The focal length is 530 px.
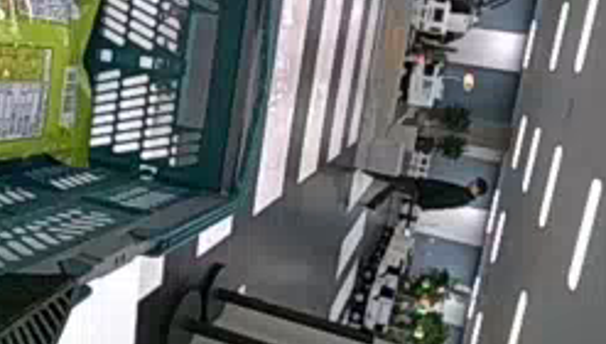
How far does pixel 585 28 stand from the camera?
25.418 ft

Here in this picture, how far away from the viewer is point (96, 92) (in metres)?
0.427

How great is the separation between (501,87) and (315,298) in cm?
930.0

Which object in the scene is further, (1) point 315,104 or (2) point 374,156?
(2) point 374,156

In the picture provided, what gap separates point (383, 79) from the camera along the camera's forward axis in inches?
269.11

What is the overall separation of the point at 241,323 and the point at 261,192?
0.782 meters

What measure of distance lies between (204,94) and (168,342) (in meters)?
2.310

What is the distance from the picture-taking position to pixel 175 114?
41.1 cm

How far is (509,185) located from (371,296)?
4.678 m

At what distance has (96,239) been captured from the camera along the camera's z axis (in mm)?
284

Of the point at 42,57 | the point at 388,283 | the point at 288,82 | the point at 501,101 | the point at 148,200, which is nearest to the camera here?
the point at 42,57

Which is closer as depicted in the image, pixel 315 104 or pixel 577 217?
pixel 315 104

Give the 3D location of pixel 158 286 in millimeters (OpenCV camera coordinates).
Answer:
(-630, 491, 2321)

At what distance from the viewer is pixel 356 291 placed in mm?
9463

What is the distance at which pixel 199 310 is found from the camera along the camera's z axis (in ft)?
8.803

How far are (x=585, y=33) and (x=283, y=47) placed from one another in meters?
6.272

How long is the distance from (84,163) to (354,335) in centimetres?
256.1

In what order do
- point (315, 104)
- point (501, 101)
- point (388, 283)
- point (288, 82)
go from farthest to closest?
point (501, 101) > point (388, 283) > point (315, 104) > point (288, 82)

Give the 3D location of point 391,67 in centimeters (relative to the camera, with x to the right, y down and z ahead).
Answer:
(115.9, -139.2, 703.3)

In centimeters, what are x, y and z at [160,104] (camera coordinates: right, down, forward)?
(-11.3, -5.4, 41.4)

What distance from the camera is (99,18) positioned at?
0.417m

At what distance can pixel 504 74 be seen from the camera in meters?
13.174

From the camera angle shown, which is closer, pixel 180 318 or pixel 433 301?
pixel 180 318
